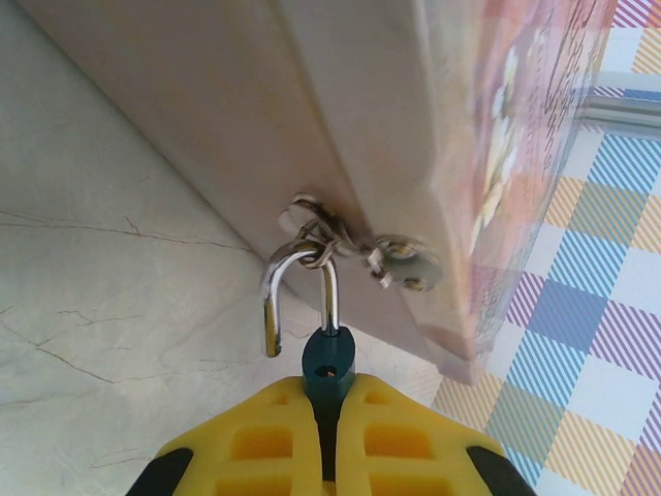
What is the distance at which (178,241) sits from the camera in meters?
0.135

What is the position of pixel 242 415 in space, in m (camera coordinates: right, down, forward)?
(-0.015, 0.030, 0.073)

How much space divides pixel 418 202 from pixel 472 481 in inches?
1.67

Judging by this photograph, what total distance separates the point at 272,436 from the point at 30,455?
9.3cm

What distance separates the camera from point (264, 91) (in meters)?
0.066

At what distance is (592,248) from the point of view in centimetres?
63.3

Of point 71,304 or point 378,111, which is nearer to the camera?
point 378,111

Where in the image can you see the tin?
(496,155)

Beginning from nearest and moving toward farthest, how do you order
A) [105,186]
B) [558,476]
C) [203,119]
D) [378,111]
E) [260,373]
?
[378,111]
[203,119]
[105,186]
[260,373]
[558,476]

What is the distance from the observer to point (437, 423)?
7.0 cm

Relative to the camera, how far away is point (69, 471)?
12.9 centimetres

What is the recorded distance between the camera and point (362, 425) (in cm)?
7.0

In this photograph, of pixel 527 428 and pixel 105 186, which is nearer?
pixel 105 186

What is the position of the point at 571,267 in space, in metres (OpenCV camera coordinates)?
(0.392, 0.028, 0.638)

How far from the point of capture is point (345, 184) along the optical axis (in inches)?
3.01

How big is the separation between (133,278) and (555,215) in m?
0.706

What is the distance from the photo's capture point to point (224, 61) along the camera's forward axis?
6.5 cm
